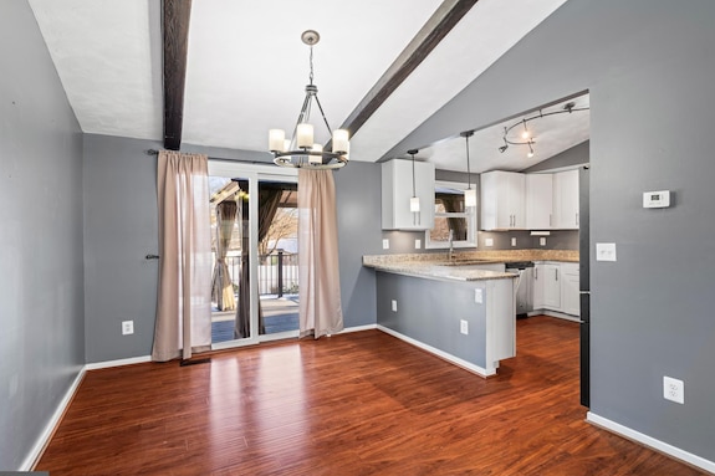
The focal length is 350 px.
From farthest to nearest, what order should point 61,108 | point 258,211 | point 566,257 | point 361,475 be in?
point 566,257, point 258,211, point 61,108, point 361,475

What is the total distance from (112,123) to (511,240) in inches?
236

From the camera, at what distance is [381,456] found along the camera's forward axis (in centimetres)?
208

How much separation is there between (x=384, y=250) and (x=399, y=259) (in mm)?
279

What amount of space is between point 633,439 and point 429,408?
128cm

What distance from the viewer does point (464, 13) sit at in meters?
2.47

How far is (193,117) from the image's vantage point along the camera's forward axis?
3466 millimetres

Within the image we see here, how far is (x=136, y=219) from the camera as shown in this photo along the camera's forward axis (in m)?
3.65

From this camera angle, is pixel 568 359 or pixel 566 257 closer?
pixel 568 359

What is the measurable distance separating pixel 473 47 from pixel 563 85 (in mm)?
821

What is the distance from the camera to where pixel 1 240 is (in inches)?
65.8

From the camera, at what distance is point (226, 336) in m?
4.17

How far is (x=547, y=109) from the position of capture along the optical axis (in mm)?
3909

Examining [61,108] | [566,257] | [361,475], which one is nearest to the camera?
[361,475]

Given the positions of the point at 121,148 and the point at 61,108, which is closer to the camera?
the point at 61,108

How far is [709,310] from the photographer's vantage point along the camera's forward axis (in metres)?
1.89

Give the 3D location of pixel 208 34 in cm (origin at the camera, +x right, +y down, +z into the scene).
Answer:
(-112, -153, 260)

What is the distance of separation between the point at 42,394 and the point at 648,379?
149 inches

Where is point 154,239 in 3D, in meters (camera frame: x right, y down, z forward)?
(-2.17, 0.01, 3.74)

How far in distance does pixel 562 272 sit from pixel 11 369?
6.02 metres

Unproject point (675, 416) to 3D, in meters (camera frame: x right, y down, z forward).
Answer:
(1.87, 1.05, 2.03)

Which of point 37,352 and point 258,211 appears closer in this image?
point 37,352

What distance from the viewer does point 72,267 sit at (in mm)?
3024
